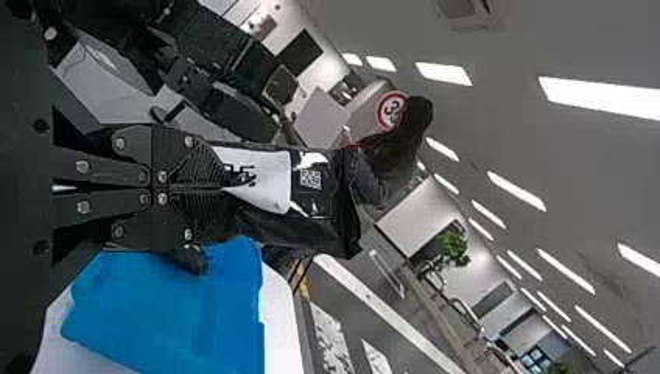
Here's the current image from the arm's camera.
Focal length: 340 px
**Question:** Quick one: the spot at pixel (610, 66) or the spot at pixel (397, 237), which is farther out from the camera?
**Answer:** the spot at pixel (397, 237)

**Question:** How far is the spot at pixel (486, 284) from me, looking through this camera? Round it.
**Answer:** 25 feet

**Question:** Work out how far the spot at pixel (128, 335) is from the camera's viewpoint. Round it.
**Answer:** 1 foot

